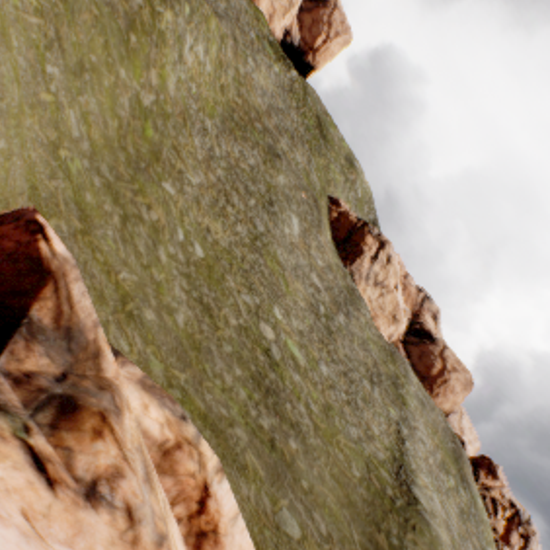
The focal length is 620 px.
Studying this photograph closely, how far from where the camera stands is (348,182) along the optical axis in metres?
80.4

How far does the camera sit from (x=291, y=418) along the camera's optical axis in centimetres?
2848

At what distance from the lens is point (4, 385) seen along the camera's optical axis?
10.2 meters

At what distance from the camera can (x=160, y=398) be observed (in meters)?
14.9

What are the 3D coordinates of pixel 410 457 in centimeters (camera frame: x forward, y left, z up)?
(3979, -879, -1195)

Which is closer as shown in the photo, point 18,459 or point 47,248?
point 18,459

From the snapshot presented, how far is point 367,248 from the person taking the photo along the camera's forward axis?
64.0 m

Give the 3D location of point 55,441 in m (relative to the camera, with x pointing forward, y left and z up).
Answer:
(9.94, 3.57, -2.74)

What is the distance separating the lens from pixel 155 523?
33.1ft

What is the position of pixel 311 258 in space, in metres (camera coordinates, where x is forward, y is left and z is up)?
(51.02, -2.93, 1.15)

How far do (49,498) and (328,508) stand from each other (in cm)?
1825

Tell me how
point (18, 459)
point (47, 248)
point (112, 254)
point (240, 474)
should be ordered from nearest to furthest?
point (18, 459) < point (47, 248) < point (240, 474) < point (112, 254)

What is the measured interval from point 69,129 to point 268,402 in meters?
13.8

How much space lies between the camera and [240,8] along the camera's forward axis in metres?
70.2

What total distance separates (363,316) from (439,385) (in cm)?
1256

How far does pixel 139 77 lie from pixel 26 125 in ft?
45.2

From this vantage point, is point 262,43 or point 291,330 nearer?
point 291,330

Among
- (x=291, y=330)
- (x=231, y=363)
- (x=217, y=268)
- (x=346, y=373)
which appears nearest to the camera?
(x=231, y=363)

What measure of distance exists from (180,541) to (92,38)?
22317mm

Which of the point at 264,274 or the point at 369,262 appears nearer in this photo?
the point at 264,274

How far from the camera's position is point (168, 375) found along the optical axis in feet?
70.9

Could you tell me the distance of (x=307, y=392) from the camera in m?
32.5

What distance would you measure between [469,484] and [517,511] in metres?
13.3
